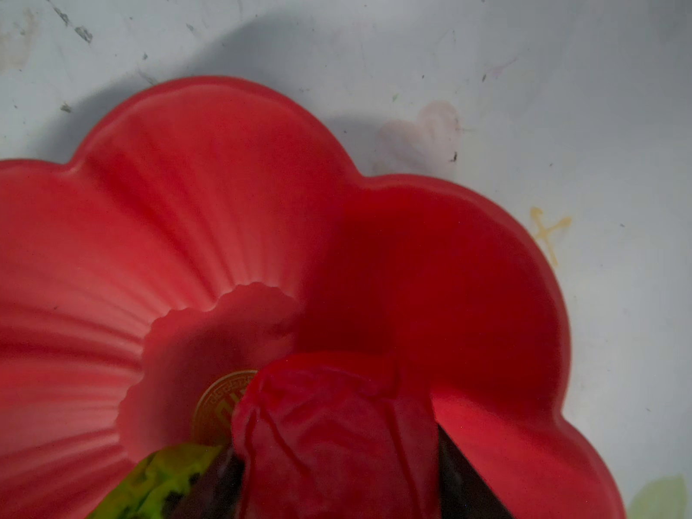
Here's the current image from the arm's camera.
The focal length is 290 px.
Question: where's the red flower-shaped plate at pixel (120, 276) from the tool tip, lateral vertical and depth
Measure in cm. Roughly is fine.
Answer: Left: 9 centimeters; up: 3 centimeters; forward: 5 centimeters.

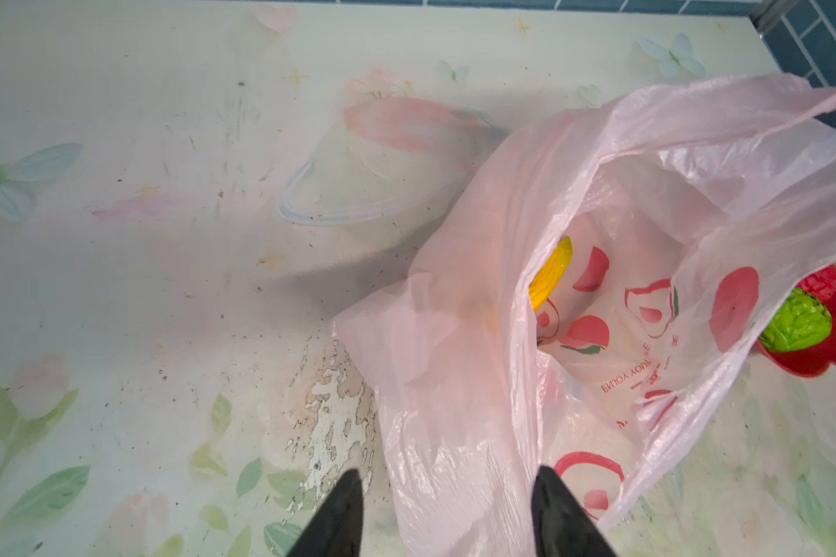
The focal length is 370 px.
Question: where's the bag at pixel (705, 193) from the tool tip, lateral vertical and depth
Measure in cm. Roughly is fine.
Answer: Right: 17 centimeters; up: 2 centimeters; forward: 17 centimeters.

